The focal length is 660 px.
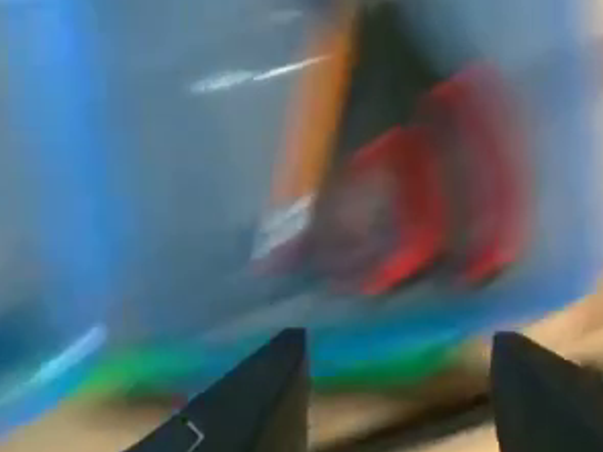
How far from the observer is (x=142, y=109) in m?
0.204

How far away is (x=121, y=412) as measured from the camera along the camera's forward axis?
7.88 inches

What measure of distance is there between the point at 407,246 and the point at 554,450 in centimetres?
14.2

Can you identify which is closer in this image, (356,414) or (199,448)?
(199,448)

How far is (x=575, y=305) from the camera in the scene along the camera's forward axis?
0.768 feet

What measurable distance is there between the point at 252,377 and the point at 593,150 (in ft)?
0.635

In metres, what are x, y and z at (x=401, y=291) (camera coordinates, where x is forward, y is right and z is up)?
(0.219, 0.034, -0.022)

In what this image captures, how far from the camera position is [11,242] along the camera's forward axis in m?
0.197

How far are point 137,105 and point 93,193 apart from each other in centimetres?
3.0

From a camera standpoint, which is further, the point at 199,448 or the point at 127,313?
the point at 127,313

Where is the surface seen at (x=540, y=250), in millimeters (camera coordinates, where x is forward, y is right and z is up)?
(230, 85, -9)

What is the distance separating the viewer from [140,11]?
202 millimetres

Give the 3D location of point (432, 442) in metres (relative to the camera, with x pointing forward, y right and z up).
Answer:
(0.222, 0.045, -0.074)

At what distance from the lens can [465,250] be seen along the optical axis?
22.3cm

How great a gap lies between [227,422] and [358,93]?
0.157m

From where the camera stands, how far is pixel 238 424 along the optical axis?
7.2 cm

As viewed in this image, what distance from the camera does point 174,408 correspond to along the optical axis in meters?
0.202

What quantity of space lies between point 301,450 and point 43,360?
12.6 centimetres

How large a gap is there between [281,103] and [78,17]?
6.3cm

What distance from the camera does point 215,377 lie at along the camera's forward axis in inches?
8.06

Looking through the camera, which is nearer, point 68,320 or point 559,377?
point 559,377
